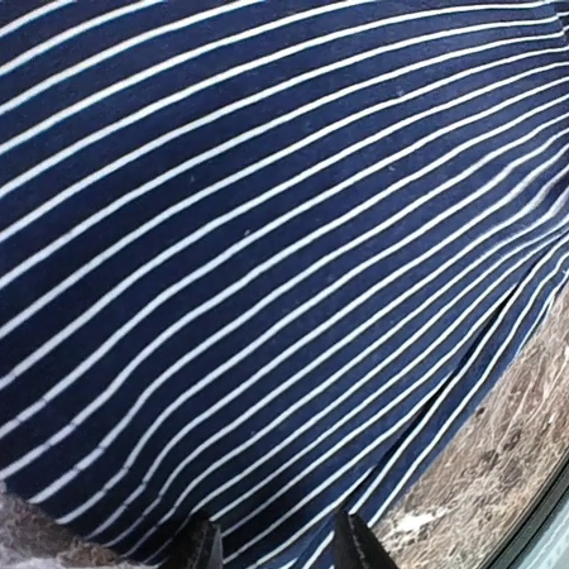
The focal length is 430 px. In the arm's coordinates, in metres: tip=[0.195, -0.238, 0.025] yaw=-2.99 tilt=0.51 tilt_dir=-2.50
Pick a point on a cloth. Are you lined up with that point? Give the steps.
Cloth: at (215, 258)
Where the gripper would land: (259, 512)
Gap right in the picture ≈ -0.009 m
Gap up in the picture ≈ 0.064 m
Picture right, in the arm's axes = (cos(yaw), sin(yaw)) = (cos(-2.99), sin(-2.99)) = (-0.989, -0.151)
Picture up, in the arm's axes = (-sin(yaw), cos(yaw)) = (0.151, -0.989)
Move = gap right × picture right + gap up × picture up = -0.009 × (-0.989, -0.151) + 0.064 × (0.151, -0.989) = (0.019, -0.062) m
Goal = tip + move = (0.195, -0.238) + (0.019, -0.062) = (0.214, -0.300) m
Distance to move = √(0.019² + (-0.062)²) = 0.065 m
Lined up (within 0.02 m)? 0.065 ≥ 0.02, so no
